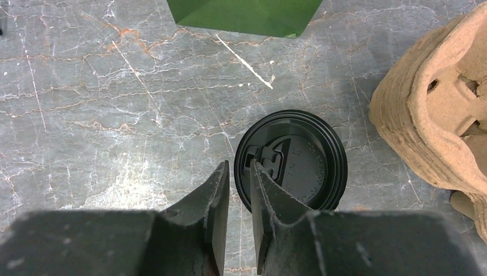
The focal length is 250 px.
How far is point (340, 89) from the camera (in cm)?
22.3
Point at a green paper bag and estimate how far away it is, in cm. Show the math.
Pixel: (264, 17)
Opposite edges: (174, 18), (310, 18)
Span in the image = 310 − 174 = 136 px
True span ≈ 11.1 cm
Depth = focal length × true span / span in the image = 250 × 11.1 / 136 = 20.4 cm
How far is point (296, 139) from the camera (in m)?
0.198
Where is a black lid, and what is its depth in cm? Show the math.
Pixel: (291, 142)
Opposite edges: (234, 161), (345, 159)
Span in the image = √((345 − 234)² + (161 − 159)²) = 111 px
True span ≈ 8.6 cm
Depth = focal length × true span / span in the image = 250 × 8.6 / 111 = 19.4 cm
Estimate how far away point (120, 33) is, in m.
0.214
